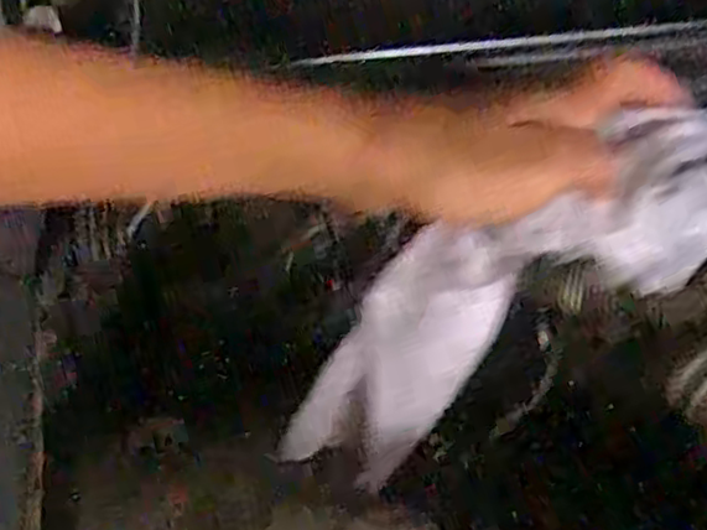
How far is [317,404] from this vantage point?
448mm

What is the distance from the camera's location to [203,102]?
0.986 feet

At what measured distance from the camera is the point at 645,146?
0.36 m

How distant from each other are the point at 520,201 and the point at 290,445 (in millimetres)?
219

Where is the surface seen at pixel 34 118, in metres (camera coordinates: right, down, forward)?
(-0.112, -0.052, 0.295)

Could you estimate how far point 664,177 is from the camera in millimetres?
363

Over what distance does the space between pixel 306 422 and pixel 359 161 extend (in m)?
0.20

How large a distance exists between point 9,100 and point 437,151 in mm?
151

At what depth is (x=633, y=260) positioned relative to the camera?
37.5 centimetres

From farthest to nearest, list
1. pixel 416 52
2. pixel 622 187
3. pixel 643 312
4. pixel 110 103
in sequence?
pixel 643 312 → pixel 416 52 → pixel 622 187 → pixel 110 103

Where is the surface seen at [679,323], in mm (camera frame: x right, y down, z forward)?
(287, 52, 745)

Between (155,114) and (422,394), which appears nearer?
(155,114)

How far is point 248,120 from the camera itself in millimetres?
307

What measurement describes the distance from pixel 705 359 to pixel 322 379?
1.425 ft

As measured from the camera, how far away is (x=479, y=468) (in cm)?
78.7

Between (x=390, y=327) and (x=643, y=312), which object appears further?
(x=643, y=312)

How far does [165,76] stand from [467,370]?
0.22m

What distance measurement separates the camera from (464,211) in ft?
1.05

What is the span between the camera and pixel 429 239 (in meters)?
0.38

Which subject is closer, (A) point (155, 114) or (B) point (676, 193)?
(A) point (155, 114)

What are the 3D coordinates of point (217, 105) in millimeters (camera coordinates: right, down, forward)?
(-49, -57, 302)

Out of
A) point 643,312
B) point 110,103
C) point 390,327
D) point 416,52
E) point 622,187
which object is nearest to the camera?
point 110,103
